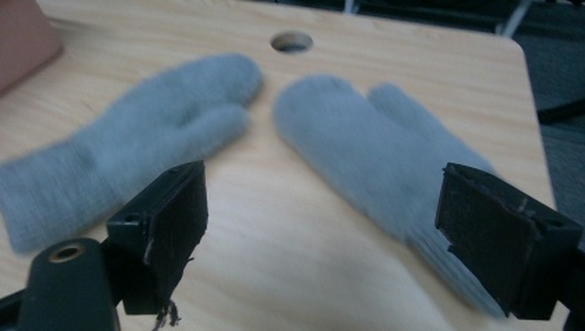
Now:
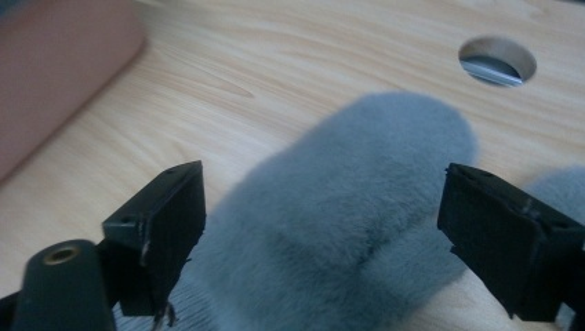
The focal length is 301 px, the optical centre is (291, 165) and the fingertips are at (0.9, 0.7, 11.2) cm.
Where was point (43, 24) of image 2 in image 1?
out of view
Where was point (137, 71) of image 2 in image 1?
[55, 65]
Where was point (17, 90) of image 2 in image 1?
out of view
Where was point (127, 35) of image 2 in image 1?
[46, 40]
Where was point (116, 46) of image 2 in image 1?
[37, 46]
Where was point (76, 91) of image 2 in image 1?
[5, 74]
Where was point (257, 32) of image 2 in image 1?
[144, 39]
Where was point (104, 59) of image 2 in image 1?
[27, 54]
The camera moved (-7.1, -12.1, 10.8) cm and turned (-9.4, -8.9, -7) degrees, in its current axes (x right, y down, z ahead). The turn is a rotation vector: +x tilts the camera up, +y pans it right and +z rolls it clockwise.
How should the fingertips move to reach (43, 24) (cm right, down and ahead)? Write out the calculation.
In image 1: out of view, so can't triangulate
Estimated depth ~ 17.3 cm
Right of the camera ~ -14.4 cm
Down from the camera ~ -8.2 cm
Offset = (right, down, depth) - fingertips = (-14.4, -8.2, 17.3) - (0.9, 0.7, 11.2) = (-15.3, -8.9, 6.1) cm
Between the fingers? no
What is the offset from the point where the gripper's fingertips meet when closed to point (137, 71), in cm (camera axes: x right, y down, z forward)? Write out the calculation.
In image 1: (55, 65)
Lens distortion: small
Without the rotation = (55, 65) rotated by (9.4, 8.9, 7) degrees = (125, -5)
Disparity in y = -5 - 71 = -76 px
Pixels from centre = -5 - 165 = -170 px
Depth = (focal length * move down - pixels from centre * move ahead) / disparity = (301 * (-12.1) - (-170) * 10.8) / (-76) = (-3642.1 - (-1836)) / (-76) = -1806.1 / (-76) = 23.8 cm
Right of the camera ~ -12.4 cm
Down from the camera ~ -7.5 cm
Offset = (right, down, depth) - fingertips = (-12.4, -7.5, 23.8) - (0.9, 0.7, 11.2) = (-13.3, -8.2, 12.6) cm
Between the fingers? no
